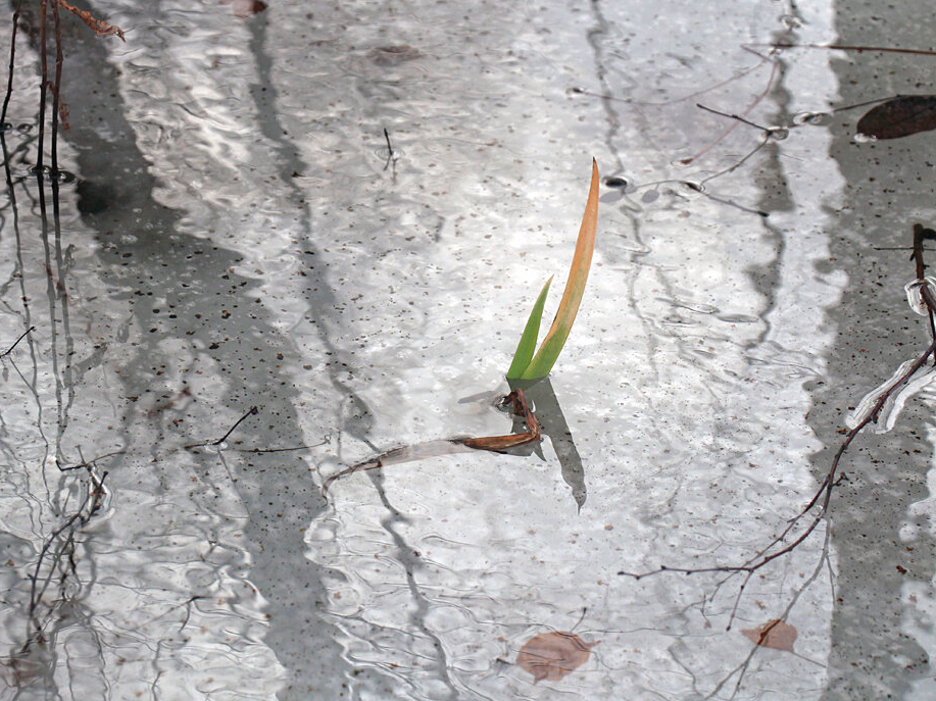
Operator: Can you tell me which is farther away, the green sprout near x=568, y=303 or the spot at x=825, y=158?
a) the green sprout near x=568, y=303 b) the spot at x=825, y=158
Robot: b) the spot at x=825, y=158
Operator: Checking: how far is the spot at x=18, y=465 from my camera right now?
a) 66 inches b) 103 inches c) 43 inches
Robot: c) 43 inches
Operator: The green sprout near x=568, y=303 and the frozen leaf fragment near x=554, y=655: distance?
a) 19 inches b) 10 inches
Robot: b) 10 inches
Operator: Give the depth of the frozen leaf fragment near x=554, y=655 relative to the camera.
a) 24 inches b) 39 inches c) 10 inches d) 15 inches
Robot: b) 39 inches
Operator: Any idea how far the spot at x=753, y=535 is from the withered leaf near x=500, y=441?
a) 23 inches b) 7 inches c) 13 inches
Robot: b) 7 inches
